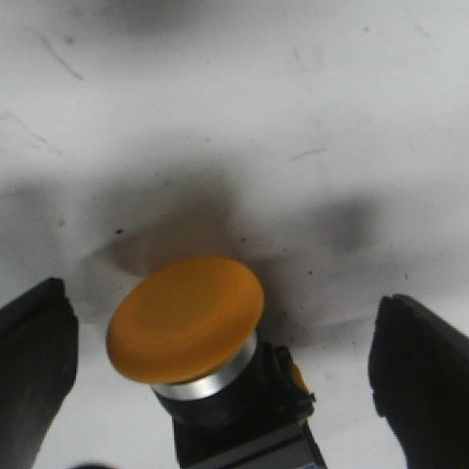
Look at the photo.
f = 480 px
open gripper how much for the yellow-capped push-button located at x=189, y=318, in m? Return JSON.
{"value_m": 0.038}

